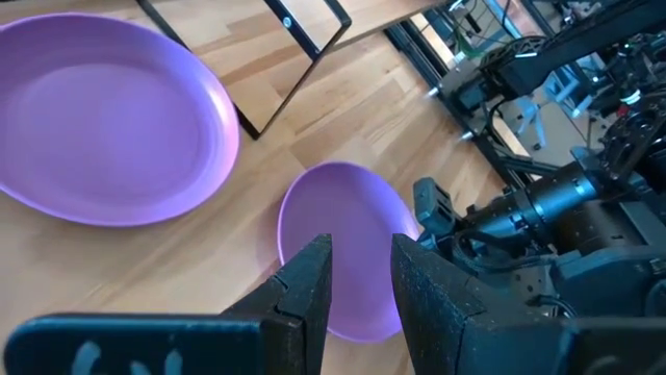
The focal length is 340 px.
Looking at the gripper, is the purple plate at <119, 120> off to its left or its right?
Left
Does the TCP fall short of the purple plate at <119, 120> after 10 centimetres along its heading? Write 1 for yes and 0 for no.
1
